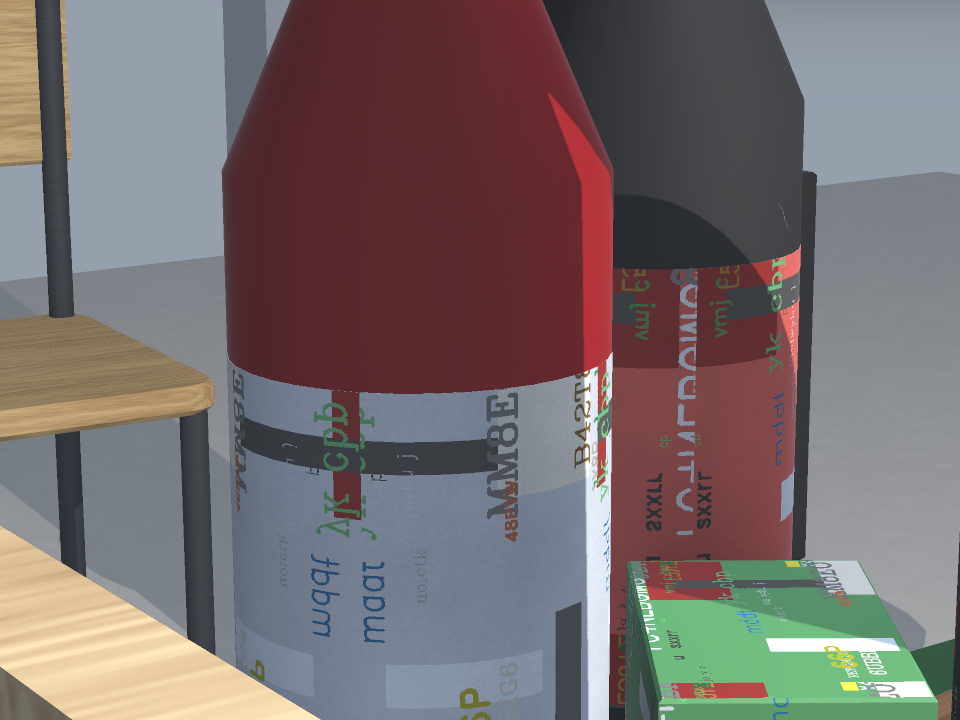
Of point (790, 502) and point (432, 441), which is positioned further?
point (790, 502)

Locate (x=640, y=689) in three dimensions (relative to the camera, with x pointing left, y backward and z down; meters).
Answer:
(-0.035, -0.480, 0.073)

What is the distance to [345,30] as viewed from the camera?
394 millimetres

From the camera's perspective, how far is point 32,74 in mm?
2396

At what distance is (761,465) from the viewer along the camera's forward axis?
53.2 centimetres

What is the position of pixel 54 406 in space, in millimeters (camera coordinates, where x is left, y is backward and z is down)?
(404, -2062, 44)

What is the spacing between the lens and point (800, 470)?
3.027 m

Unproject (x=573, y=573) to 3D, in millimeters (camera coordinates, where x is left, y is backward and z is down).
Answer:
(-18, -416, 41)

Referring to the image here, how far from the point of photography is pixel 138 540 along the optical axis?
3164 millimetres

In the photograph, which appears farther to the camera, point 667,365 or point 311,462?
point 667,365

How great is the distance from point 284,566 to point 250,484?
0.017 m

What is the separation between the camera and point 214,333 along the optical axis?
456.2 centimetres

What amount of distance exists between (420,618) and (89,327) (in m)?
2.046

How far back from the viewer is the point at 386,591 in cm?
40.3

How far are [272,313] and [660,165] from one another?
0.447 feet

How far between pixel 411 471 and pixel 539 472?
0.082ft

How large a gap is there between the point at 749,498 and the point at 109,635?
0.312 meters

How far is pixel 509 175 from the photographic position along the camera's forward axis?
391mm

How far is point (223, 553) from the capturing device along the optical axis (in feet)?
10.180

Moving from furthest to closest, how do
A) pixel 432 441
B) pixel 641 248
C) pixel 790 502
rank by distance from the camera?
pixel 790 502, pixel 641 248, pixel 432 441

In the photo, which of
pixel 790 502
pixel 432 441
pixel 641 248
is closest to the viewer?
pixel 432 441

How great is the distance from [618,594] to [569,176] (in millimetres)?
160
